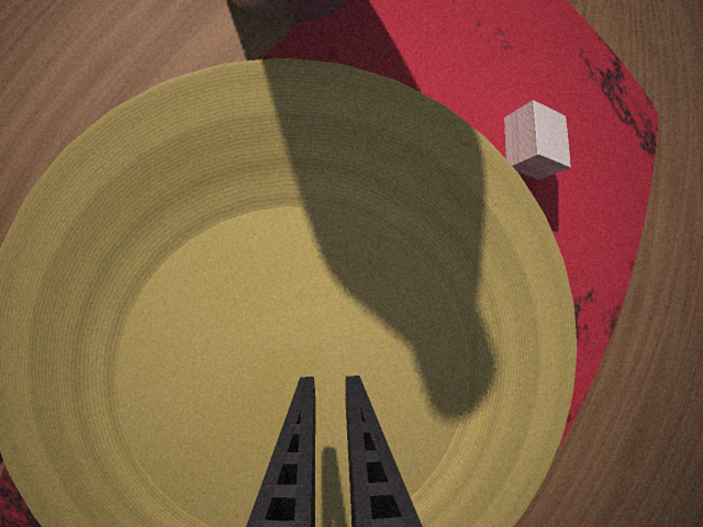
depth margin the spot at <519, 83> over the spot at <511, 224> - 30 mm
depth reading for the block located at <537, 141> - 141 mm
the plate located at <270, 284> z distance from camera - 126 mm
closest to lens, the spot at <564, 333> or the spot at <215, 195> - the spot at <215, 195>
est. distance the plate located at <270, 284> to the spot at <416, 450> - 90 mm
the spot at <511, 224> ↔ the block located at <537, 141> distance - 40 mm
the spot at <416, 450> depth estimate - 138 mm
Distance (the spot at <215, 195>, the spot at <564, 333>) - 153 mm
